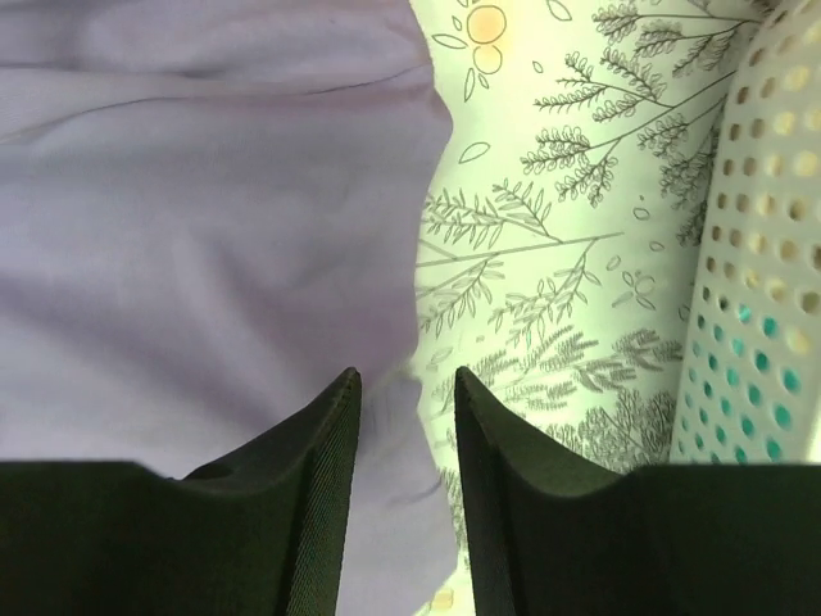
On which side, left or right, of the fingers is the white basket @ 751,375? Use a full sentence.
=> The side of the gripper that the white basket @ 751,375 is on is the right.
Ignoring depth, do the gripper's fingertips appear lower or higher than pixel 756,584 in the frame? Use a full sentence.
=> In the frame, the gripper's fingertips appear higher than pixel 756,584.
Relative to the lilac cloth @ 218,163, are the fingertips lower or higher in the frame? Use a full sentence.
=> In the frame, the fingertips appear lower than the lilac cloth @ 218,163.
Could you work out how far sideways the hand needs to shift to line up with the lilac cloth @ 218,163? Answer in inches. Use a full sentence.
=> The TCP must translate sideways to align with the lilac cloth @ 218,163, by 2.3 inches to the left.
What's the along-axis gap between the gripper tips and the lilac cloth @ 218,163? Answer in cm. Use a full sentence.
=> The approach depth from the fingertips to the lilac cloth @ 218,163 is about 5.2 centimeters.
